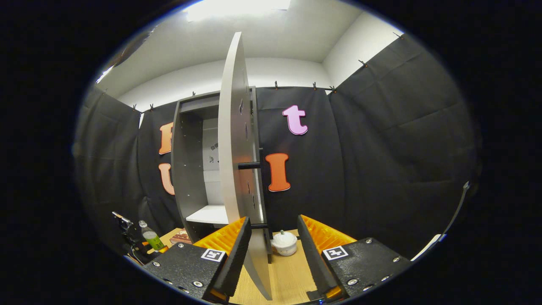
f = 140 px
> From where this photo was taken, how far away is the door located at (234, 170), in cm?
14.0cm
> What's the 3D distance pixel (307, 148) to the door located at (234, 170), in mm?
875mm
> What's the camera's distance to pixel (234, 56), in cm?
15.2cm
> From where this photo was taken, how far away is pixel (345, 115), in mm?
944mm
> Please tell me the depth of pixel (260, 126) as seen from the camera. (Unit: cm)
95.7cm
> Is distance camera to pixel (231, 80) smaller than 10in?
Yes
